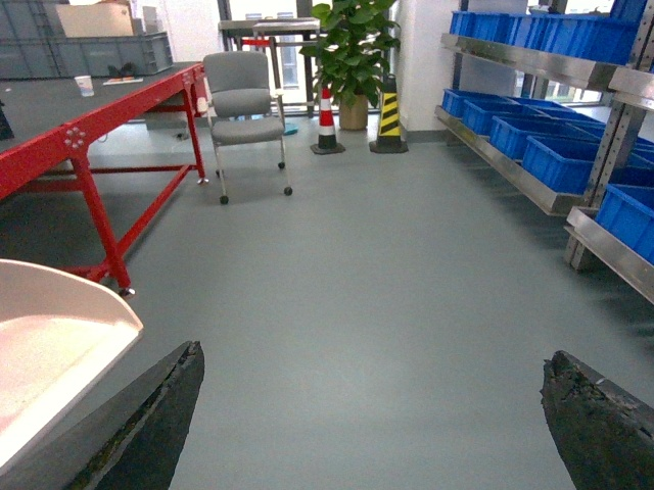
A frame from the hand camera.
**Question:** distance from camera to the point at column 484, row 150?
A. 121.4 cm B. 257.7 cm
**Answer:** B.

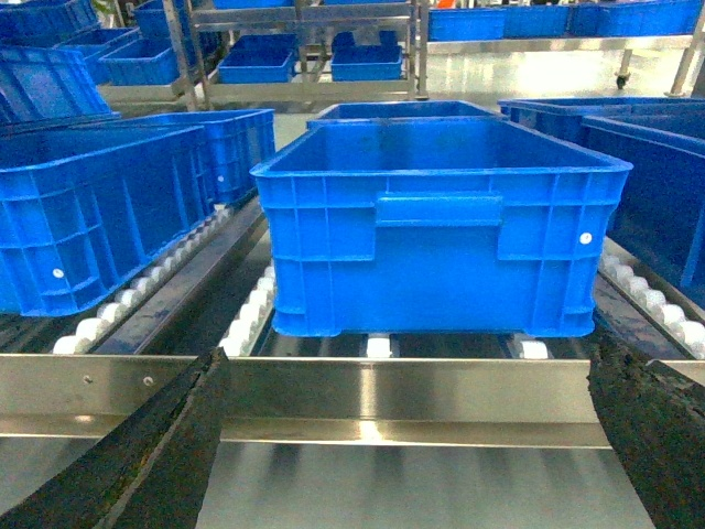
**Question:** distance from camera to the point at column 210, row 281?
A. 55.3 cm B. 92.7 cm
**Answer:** A.

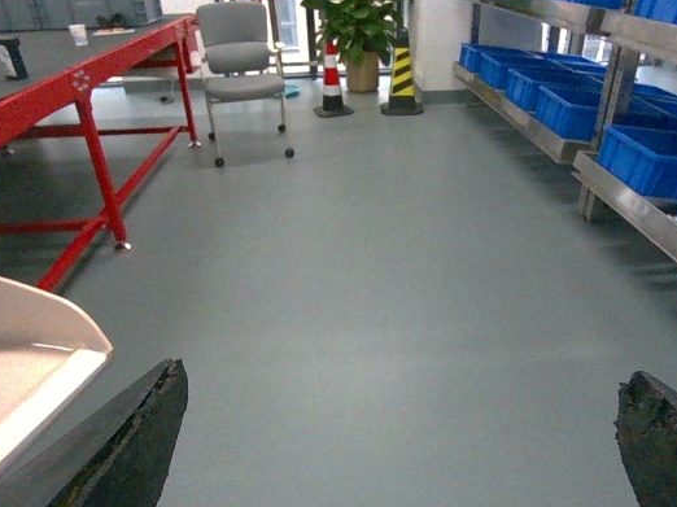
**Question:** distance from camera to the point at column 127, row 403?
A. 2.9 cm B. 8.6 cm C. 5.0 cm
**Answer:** B.

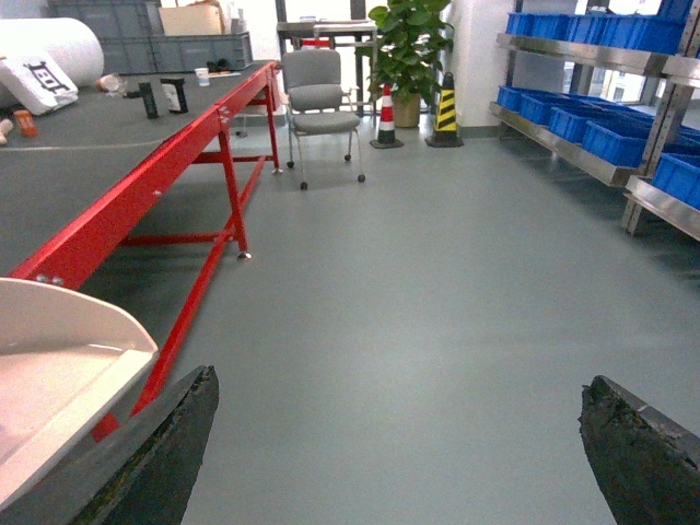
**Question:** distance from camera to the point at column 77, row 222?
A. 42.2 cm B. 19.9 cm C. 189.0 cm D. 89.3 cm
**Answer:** D.

